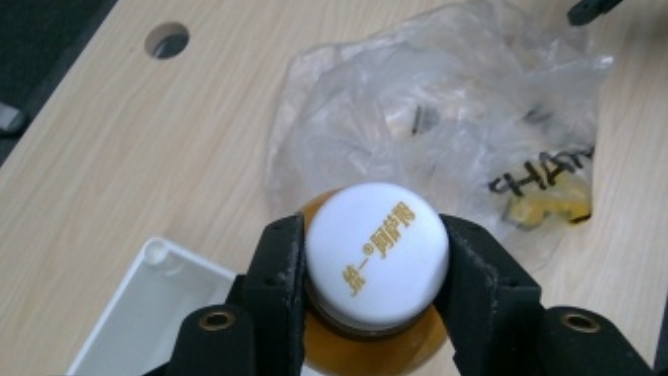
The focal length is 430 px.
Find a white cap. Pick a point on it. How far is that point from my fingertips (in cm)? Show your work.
Where the fingertips would meet: pixel (370, 252), depth ≈ 11.4 cm
White cap: pixel (376, 238), depth ≈ 9.0 cm
Ahead = object depth − fingertip depth = 9.0 − 11.4 = -2.4 cm
Right of the fingertips ≈ -0.1 cm
Down from the fingertips ≈ -0.4 cm
Total distance = √(ahead² + right² + down²) = √((-2.4)² + (-0.1)² + (-0.4)²) = 2.4 cm
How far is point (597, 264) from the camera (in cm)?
34.8
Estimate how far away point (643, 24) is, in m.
0.412
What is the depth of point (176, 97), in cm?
43.3
